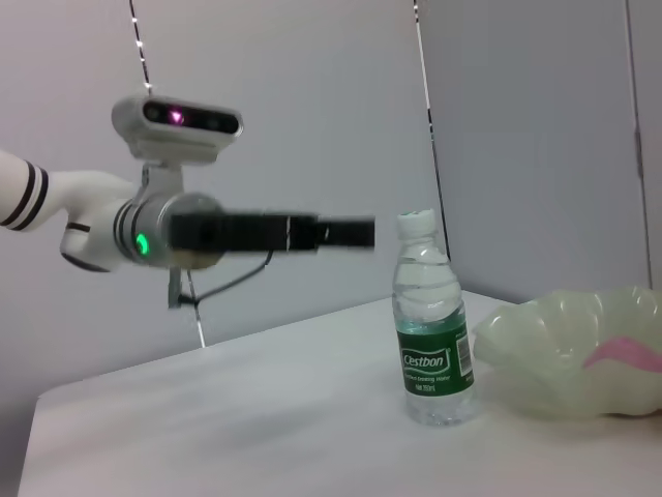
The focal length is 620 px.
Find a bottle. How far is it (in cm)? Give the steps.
Pixel: (428, 305)
Opposite edges: (415, 213), (445, 425)
Size in the image = √((445 − 415)² + (425 − 213)²) = 214 px
Actual size ≈ 17.8 cm
Depth = focal length × actual size / size in the image = 620 × 17.8 / 214 = 51.6 cm
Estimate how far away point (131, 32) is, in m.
0.825
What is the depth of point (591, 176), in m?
0.678
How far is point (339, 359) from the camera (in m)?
0.732
